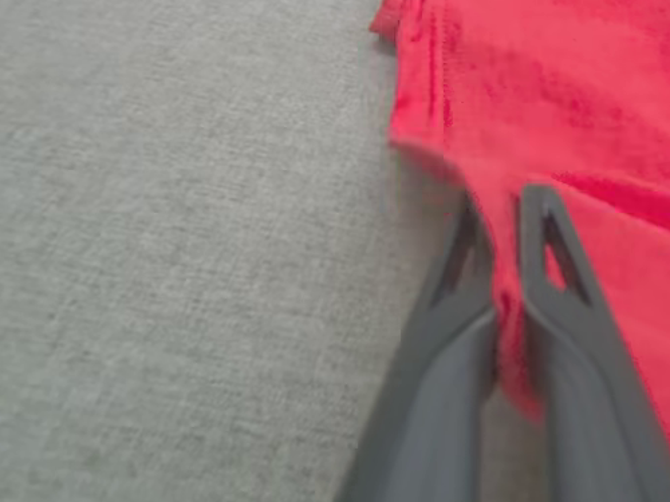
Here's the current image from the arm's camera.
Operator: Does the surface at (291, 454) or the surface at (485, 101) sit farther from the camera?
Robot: The surface at (485, 101)
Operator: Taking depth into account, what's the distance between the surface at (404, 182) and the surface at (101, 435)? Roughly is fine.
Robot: 96 millimeters
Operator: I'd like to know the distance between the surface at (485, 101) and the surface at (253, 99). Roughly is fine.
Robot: 75 millimeters
